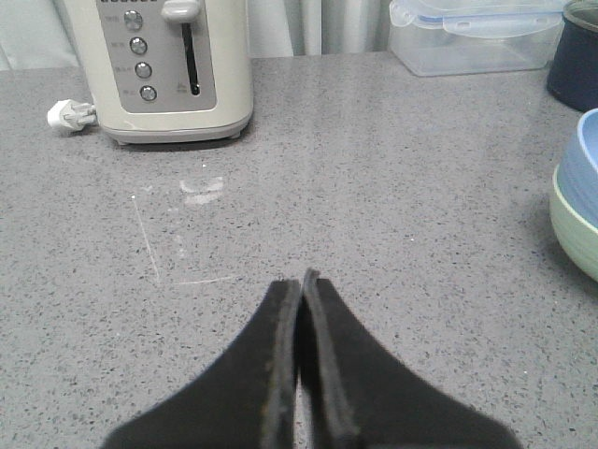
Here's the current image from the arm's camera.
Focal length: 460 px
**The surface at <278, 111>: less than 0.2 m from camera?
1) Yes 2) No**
2) No

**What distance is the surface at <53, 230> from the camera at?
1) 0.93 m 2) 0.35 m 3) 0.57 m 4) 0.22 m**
2) 0.35 m

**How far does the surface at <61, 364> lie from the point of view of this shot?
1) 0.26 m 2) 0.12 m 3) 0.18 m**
1) 0.26 m

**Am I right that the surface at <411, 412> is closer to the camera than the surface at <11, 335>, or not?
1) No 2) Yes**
2) Yes

